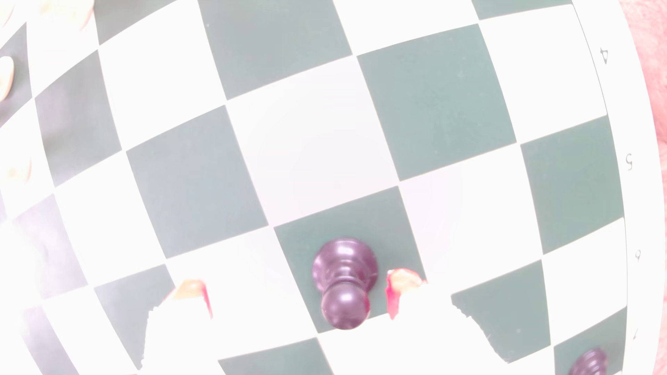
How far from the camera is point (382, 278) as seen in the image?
121mm

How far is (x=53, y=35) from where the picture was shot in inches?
4.05

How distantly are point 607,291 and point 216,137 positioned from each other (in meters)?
0.14

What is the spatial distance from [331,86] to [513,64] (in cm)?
5.3

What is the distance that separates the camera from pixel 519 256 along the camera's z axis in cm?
12.1

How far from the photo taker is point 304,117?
0.11 metres

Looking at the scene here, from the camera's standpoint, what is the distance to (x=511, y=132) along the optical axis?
0.11 meters

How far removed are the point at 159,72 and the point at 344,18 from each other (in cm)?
5.5

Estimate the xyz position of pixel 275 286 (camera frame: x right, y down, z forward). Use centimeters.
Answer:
(-2.2, 2.6, 12.2)

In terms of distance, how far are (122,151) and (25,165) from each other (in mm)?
50

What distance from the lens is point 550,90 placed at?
11.1 centimetres

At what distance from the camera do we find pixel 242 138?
0.11 meters

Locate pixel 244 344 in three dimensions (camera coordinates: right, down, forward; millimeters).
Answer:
(-34, 47, 126)

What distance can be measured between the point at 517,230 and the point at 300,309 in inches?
2.72

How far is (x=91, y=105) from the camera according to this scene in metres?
0.11

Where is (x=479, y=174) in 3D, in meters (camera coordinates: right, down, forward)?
(0.036, -0.006, 0.116)

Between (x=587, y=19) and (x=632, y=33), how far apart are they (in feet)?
0.08

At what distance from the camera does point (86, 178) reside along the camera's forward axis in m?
0.11
